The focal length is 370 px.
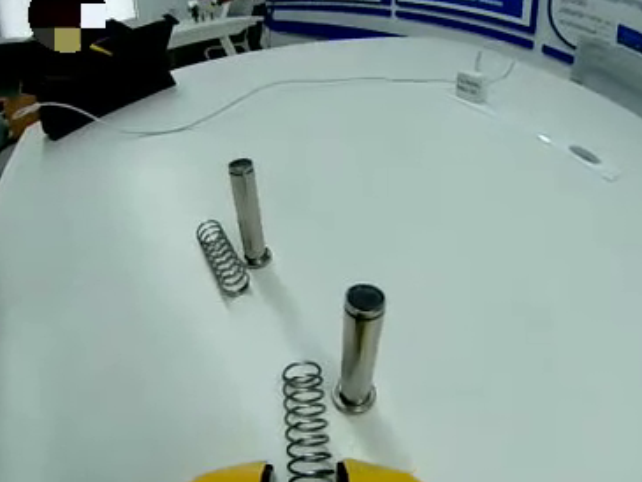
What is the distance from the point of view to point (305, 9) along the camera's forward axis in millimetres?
3403

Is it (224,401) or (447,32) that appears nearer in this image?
(224,401)

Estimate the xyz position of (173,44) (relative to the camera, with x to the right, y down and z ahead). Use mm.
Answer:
(-793, -1119, 1744)

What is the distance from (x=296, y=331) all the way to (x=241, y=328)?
25mm

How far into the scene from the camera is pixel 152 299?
178 mm

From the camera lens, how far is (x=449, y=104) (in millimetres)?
421

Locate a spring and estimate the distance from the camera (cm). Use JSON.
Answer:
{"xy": [305, 424], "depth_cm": 12.6}

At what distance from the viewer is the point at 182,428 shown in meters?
0.124

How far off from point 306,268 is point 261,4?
8.894 feet

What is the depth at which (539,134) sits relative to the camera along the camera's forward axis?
368mm

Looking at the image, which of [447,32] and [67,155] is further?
[447,32]

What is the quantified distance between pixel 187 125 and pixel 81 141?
16.0 cm

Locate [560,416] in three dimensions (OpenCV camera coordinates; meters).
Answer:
(0.104, 0.070, 0.121)

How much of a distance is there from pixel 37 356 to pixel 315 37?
13.228 feet

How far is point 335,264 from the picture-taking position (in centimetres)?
19.6

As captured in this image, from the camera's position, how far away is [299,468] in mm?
113

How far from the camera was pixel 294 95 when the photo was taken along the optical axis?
442 mm

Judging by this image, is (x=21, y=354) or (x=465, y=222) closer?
(x=21, y=354)
